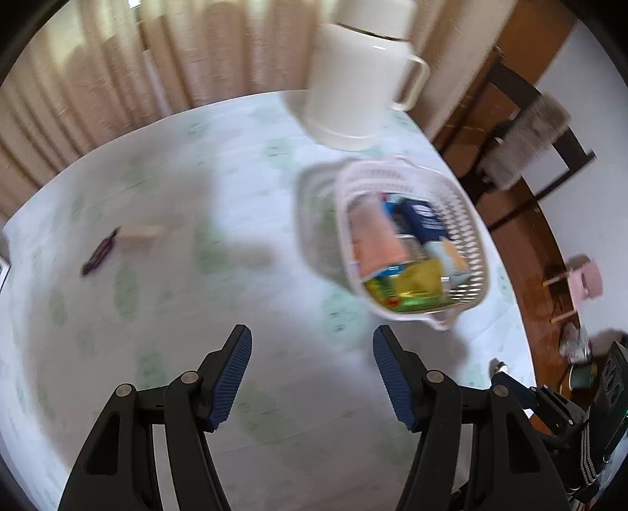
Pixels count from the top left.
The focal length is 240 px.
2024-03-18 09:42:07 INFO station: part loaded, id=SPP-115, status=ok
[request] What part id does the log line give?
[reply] SPP-115
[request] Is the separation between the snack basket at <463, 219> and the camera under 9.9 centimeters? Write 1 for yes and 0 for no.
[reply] 0
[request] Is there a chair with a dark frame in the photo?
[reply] Yes, there is a dark-framed chair at the right.
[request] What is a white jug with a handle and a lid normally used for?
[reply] It is normally used for holding and pouring drinks.
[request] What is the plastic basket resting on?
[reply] The basket is on the table with the pale, green-patterned cloth.
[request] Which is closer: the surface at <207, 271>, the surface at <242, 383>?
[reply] the surface at <242, 383>
